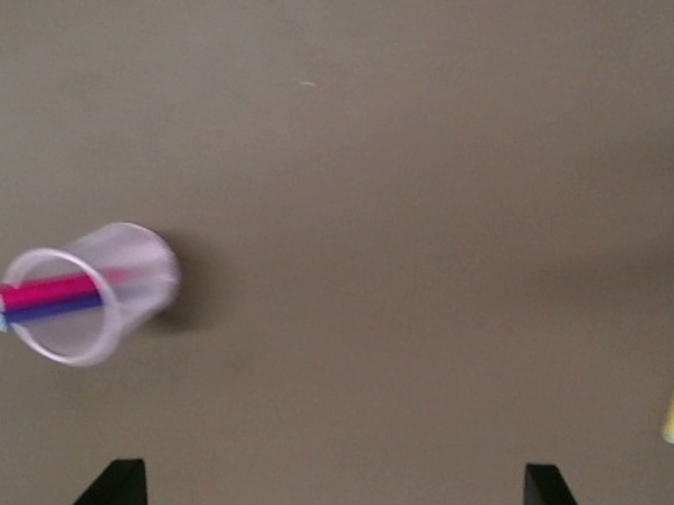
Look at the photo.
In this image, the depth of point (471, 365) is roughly five hundred twenty-four millimetres.
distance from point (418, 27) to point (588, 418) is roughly three hundred thirty-eight millimetres
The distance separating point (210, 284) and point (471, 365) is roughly two hundred thirty-four millimetres.
